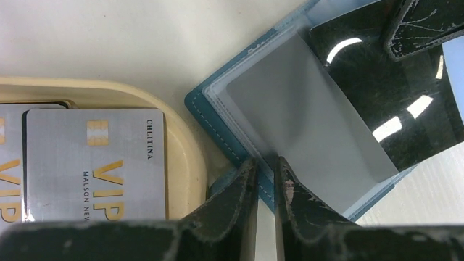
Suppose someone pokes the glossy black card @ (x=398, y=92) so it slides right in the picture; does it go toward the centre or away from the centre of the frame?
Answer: away from the centre
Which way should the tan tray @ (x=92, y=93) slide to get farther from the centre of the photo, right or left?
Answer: left
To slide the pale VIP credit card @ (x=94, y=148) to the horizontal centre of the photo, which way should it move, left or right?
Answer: right
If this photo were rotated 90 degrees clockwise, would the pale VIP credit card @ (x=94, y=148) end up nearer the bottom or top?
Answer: top
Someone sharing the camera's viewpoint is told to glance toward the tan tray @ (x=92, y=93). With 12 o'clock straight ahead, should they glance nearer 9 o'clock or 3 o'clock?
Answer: 9 o'clock
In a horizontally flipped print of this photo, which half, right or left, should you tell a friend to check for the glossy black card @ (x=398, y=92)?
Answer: left
